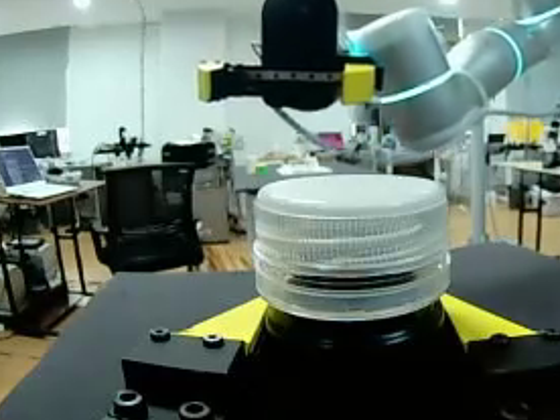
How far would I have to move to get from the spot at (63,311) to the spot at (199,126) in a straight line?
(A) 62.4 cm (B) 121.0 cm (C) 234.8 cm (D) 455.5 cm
C
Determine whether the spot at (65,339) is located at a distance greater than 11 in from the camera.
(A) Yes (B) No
A
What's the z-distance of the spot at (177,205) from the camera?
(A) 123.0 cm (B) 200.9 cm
B
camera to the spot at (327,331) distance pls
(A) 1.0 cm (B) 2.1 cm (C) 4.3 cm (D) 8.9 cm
D
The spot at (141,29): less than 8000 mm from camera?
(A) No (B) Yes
B
